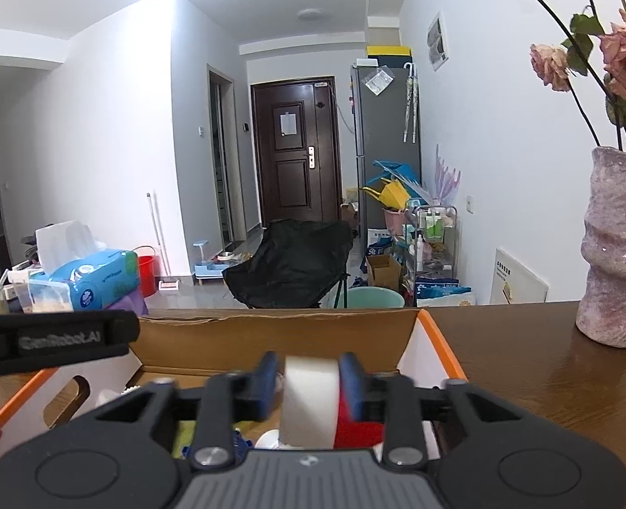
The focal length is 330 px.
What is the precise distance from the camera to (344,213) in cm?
437.9

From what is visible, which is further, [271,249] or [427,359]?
[271,249]

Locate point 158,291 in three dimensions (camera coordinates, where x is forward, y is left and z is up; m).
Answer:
(2.699, 1.370, -0.314)

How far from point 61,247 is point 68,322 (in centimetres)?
32.2

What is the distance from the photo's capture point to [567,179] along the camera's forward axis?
725 millimetres

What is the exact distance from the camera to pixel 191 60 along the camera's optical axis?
2595mm

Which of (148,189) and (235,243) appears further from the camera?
(235,243)

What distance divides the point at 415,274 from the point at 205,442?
1.920m

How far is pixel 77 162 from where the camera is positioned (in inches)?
98.93

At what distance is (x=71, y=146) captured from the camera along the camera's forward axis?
2.469 m

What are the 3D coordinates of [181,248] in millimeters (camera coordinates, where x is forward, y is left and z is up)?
(2655, 1111, 67)

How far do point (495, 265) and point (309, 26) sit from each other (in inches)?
147.41

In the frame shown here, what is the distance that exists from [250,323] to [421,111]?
269.7 cm

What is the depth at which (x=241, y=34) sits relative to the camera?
3501mm

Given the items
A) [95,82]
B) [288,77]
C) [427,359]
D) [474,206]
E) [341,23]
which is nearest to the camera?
[427,359]

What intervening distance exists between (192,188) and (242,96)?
78.56 inches

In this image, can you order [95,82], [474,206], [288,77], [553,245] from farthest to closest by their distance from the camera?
[288,77] > [95,82] > [474,206] > [553,245]

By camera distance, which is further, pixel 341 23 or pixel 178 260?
pixel 341 23

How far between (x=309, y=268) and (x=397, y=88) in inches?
76.39

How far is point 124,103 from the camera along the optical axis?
2.322 meters

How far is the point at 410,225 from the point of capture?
6.694ft

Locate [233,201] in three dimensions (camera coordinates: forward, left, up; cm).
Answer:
(385.2, 94.5, 64.7)

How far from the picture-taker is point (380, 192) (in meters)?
2.610
